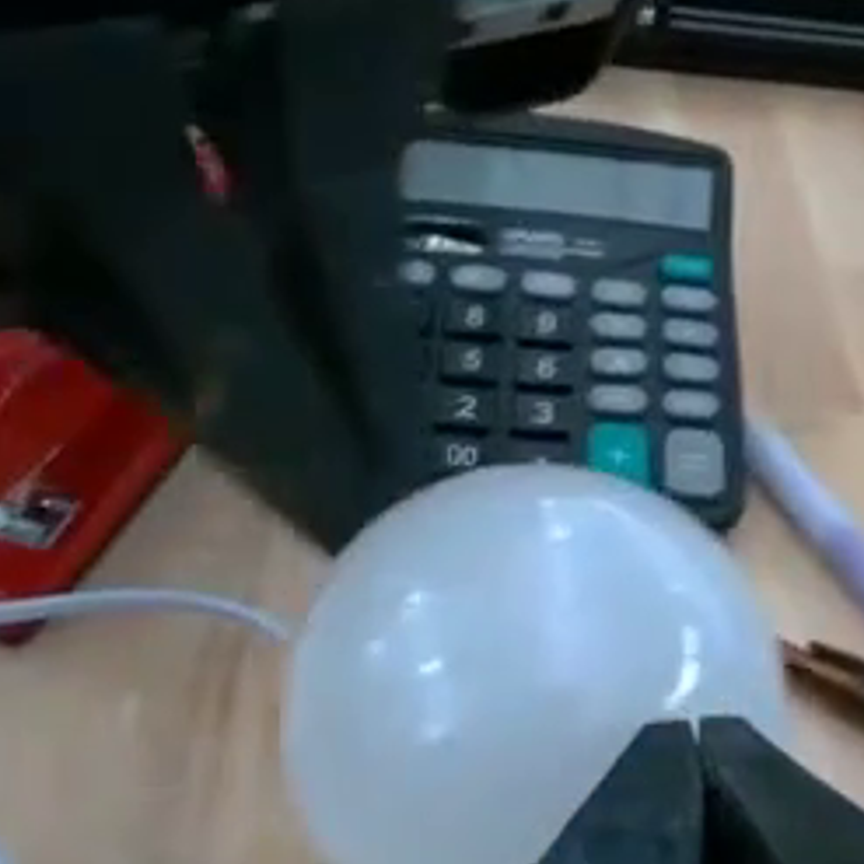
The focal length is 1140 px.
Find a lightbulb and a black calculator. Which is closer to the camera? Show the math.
Lightbulb: at (536, 620), depth ≈ 12.8 cm
Black calculator: at (568, 278), depth ≈ 35.4 cm
Depths: 12.8 < 35.4
Answer: lightbulb
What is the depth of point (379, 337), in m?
0.15
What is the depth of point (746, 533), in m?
0.33
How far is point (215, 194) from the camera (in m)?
0.14
